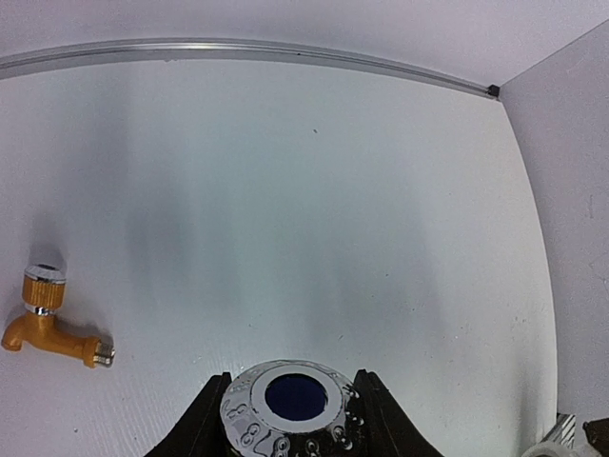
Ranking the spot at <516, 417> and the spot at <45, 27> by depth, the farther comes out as the spot at <516, 417>.
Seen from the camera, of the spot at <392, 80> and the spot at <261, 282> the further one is the spot at <392, 80>.
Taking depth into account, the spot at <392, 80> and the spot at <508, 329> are 16.8 inches apart.
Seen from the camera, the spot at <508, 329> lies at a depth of 16.6 inches.
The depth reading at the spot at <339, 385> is 3.1 inches.
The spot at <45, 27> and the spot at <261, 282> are 15.0 inches apart.
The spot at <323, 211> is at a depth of 13.4 inches.
